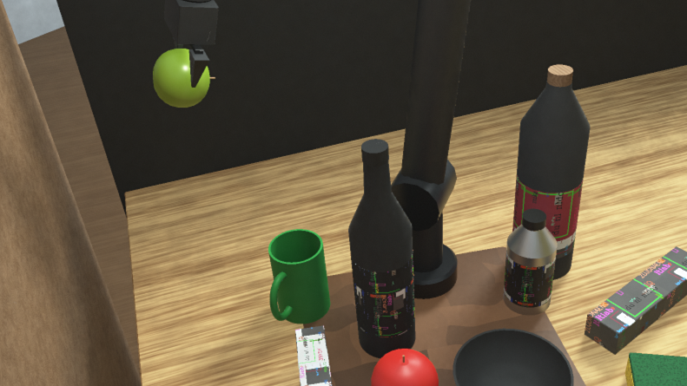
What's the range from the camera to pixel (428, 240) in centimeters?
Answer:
Approximately 96.2 centimeters
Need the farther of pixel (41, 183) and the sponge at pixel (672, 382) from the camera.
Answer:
Pixel (41, 183)
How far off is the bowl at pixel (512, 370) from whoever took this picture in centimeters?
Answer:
Approximately 87.8 centimeters
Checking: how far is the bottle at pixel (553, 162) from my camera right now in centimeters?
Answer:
Approximately 89.5 centimeters
